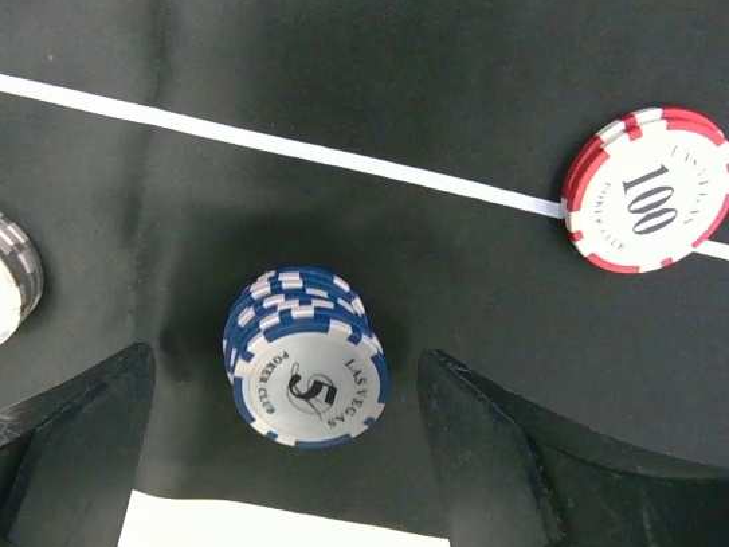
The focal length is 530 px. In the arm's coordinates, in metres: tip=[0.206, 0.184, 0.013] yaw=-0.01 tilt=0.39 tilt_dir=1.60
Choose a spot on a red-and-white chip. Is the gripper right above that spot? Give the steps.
Red-and-white chip: pixel (646, 186)
Spot straight below the gripper: (286, 359)
Error right in the image ≈ 0.089 m
Error up in the image ≈ 0.050 m
Image right, in the arm's axes = (cos(yaw), sin(yaw)) = (cos(-0.01), sin(-0.01)) = (1.000, -0.010)
Image up, in the arm's axes = (-sin(yaw), cos(yaw)) = (0.010, 1.000)
Move = error right × image right + error up × image up = 0.089 × (1.000, -0.010) + 0.050 × (0.010, 1.000) = (0.089, 0.049) m
New position = tip + move = (0.206, 0.184) + (0.089, 0.049) = (0.295, 0.233) m
Length of the move = √(0.089² + 0.049²) = 0.102 m
Lined up (within 0.02 m)? 0.102 ≥ 0.02, so no
